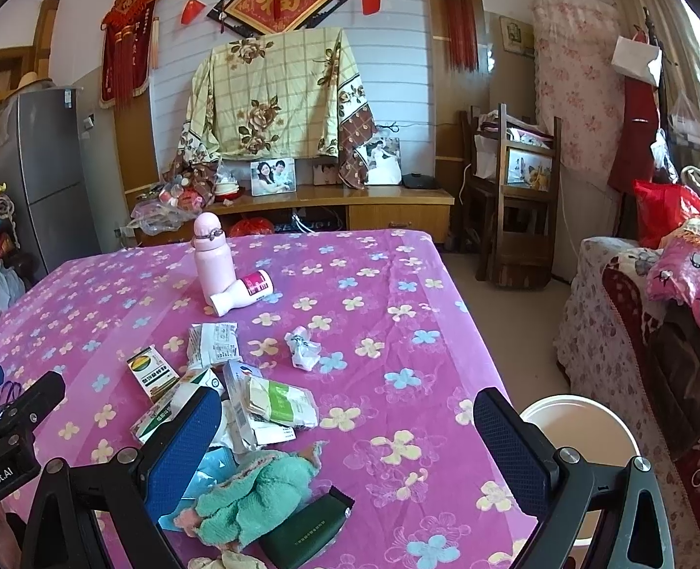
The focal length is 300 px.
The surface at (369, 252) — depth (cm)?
Around 71.2 centimetres.
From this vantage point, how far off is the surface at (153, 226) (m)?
Somewhere near 1.356 metres.
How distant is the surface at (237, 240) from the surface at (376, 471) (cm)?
My estimate is 75.5 centimetres.
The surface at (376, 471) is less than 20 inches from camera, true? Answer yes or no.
Yes.
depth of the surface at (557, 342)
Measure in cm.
Roughly 91.0 centimetres.
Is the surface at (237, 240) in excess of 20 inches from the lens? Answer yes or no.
Yes.
